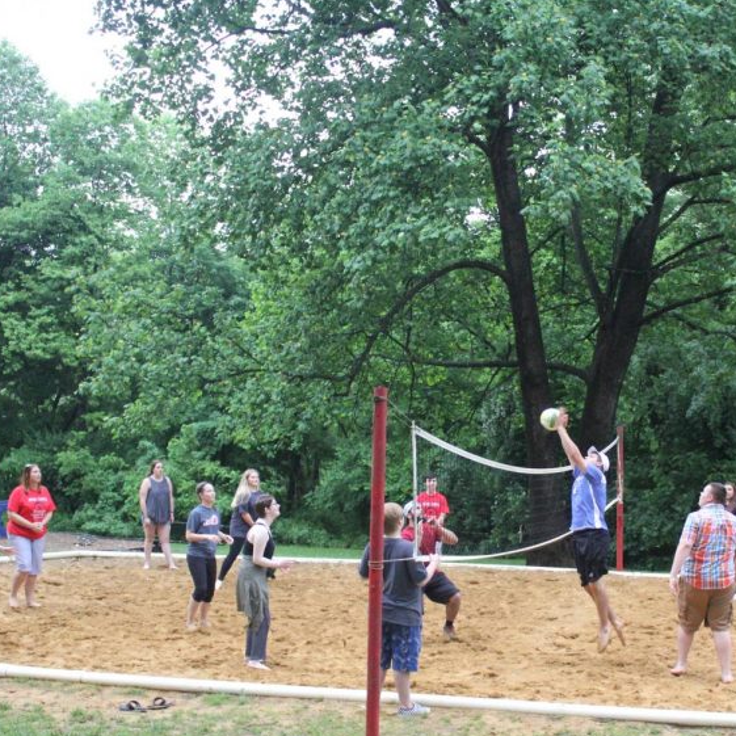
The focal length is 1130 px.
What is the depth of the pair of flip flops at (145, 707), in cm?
783.6
